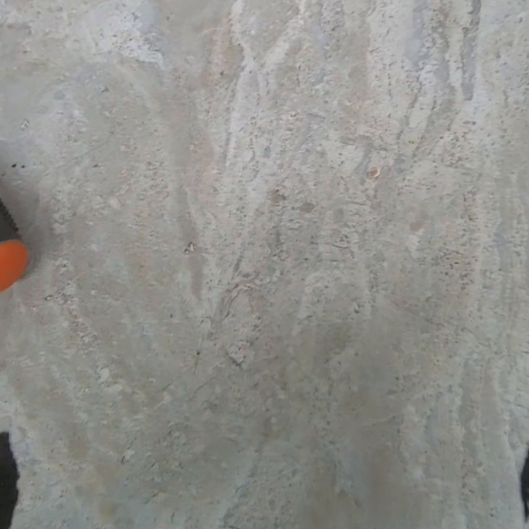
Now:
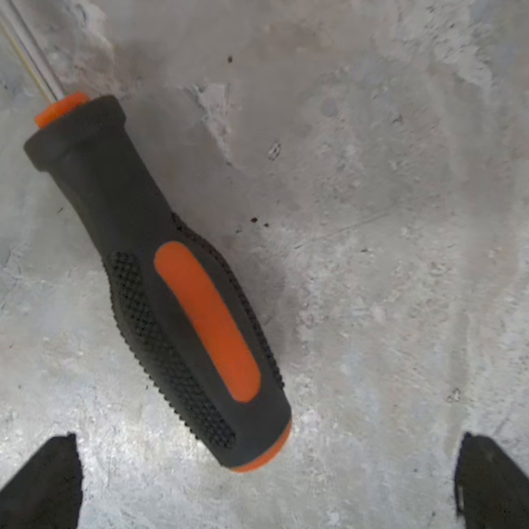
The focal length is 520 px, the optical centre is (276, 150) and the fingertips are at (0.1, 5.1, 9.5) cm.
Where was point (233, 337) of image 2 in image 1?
out of view
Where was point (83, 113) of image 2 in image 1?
out of view
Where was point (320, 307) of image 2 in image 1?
[68, 208]
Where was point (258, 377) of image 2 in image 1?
out of view
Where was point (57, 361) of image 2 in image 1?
out of view
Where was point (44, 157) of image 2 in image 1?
out of view
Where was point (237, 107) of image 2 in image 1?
out of view
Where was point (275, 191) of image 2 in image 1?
[27, 146]
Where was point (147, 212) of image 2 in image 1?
out of view
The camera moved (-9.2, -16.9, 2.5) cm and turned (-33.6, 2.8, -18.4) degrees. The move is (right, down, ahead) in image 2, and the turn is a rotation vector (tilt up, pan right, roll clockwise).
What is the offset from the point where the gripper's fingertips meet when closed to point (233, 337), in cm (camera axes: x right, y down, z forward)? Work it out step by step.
Same point in image 1: out of view, so can't triangulate
Depth ≈ 12.6 cm
Right of the camera ≈ -1.0 cm
Down from the camera ≈ 4.2 cm
Offset = (right, down, depth) - fingertips = (-1.0, 4.2, 12.6) - (0.1, 5.1, 9.5) = (-1.1, -0.9, 3.1) cm
Between the fingers? no
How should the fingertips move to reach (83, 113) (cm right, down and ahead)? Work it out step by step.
Same point in image 1: out of view, so can't triangulate
Depth ≈ 12.1 cm
Right of the camera = (x - centre x) * depth / focal length = (83 - 276) * 12.1 / 520 = -4.5 cm
Down from the camera = (y - centre y) * depth / focal length = (113 - 150) * 12.1 / 520 = -0.9 cm
Offset = (right, down, depth) - fingertips = (-4.5, -0.9, 12.1) - (0.1, 5.1, 9.5) = (-4.6, -6.0, 2.6) cm
Between the fingers? no
